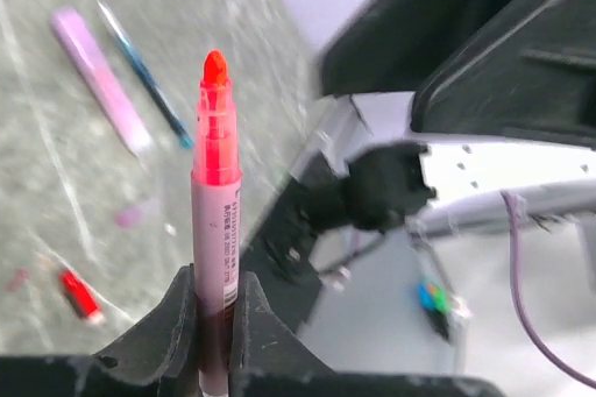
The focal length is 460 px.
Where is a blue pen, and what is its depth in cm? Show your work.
Position in the image: (129, 51)
Endpoints: (98, 3), (190, 147)
Apparent span = sqrt((190 - 98)^2 + (147 - 3)^2) = 171 px
Physical span: about 14.5 cm
Distance from the camera = focal length * physical span / apparent span = 460 * 14.5 / 171 = 39.0 cm
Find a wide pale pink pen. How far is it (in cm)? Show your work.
Position in the image: (217, 174)
Endpoints: (193, 227), (239, 227)
Apparent span = 239 - 193 = 46 px
Physical span: about 1.0 cm
Distance from the camera = focal length * physical span / apparent span = 460 * 1.0 / 46 = 10.0 cm
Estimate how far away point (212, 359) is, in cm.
7.7
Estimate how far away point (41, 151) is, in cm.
31.7
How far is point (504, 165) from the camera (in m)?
0.433
